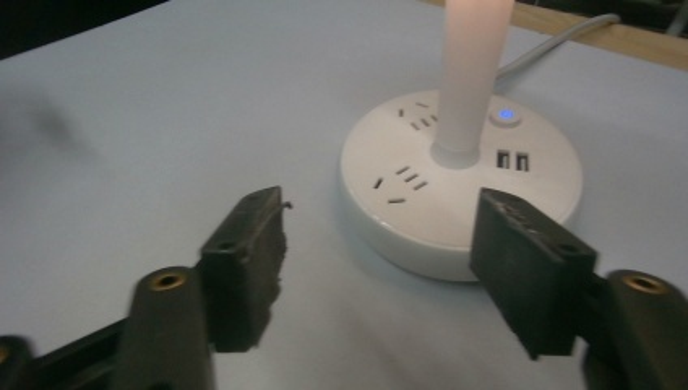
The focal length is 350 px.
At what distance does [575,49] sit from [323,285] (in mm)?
276

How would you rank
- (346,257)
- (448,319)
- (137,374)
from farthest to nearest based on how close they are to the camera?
(346,257) → (448,319) → (137,374)

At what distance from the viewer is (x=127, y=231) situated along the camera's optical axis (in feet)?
0.655

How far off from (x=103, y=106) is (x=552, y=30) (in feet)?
1.343

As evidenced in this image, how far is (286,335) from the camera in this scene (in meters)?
0.153

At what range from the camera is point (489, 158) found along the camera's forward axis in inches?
6.67

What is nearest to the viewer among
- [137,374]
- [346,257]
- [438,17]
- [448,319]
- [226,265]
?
[137,374]

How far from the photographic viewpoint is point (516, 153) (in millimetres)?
170

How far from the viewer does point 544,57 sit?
0.906 ft

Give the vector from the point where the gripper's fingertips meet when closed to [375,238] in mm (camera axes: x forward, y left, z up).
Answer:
(48, -6, -13)

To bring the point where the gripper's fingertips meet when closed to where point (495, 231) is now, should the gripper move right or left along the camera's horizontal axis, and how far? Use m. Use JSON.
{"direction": "right", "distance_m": 0.028}

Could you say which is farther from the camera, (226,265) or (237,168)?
(237,168)

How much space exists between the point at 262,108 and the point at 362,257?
15.1 centimetres

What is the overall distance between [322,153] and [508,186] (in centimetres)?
11.5

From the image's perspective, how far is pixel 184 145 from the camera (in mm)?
246

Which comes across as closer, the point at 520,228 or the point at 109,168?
the point at 520,228

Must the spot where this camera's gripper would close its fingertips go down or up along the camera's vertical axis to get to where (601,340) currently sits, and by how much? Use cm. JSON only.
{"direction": "down", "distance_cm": 1.9}

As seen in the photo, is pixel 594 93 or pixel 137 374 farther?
pixel 594 93

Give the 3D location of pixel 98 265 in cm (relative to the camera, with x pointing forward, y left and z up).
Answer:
(18.7, 13.1, -3.8)

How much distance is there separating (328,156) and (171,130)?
0.124 m

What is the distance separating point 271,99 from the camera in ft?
0.895

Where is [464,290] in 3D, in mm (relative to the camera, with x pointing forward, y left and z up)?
(159, -55, -43)

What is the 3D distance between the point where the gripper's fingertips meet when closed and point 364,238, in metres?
0.058

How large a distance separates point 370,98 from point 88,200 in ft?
0.655

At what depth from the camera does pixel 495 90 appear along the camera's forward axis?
25.4 cm

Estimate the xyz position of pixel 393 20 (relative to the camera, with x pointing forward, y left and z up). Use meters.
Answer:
(0.344, -0.049, 0.170)

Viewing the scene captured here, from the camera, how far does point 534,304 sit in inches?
2.85
